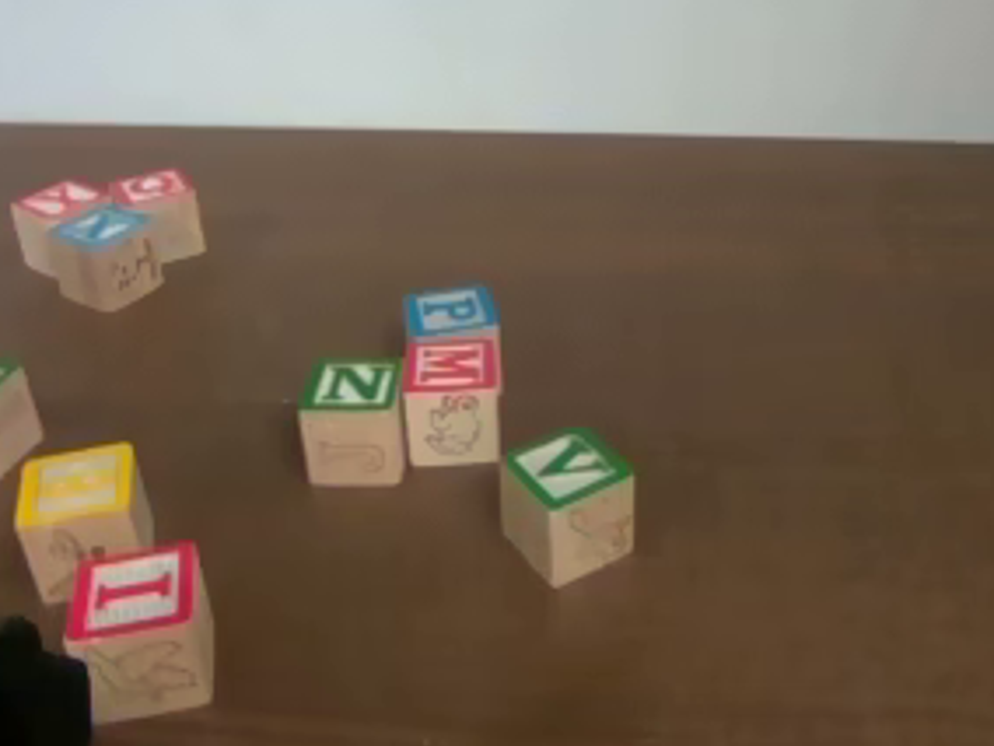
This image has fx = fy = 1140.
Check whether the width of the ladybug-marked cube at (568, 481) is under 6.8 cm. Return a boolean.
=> True
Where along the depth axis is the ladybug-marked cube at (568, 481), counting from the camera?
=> 32.9 cm
